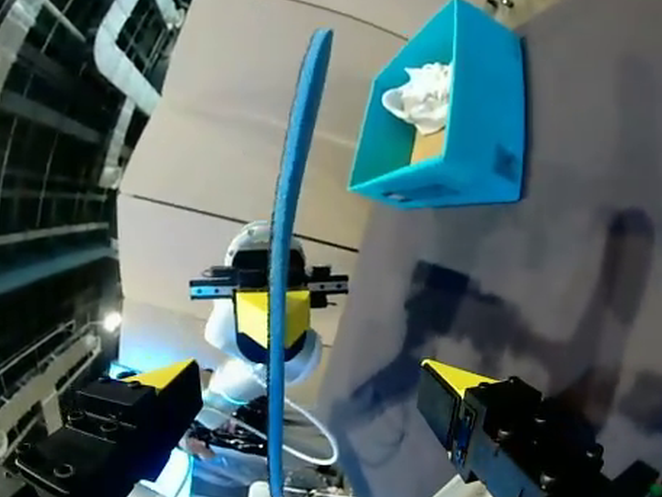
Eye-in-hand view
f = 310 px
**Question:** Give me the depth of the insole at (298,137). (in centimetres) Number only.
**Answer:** 10

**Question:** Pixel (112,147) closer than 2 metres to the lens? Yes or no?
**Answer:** No

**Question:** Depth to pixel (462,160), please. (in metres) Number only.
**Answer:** 0.33

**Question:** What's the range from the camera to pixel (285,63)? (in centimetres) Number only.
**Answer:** 156

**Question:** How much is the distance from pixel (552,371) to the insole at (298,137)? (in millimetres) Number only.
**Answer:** 336

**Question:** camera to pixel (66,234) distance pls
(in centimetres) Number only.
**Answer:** 388

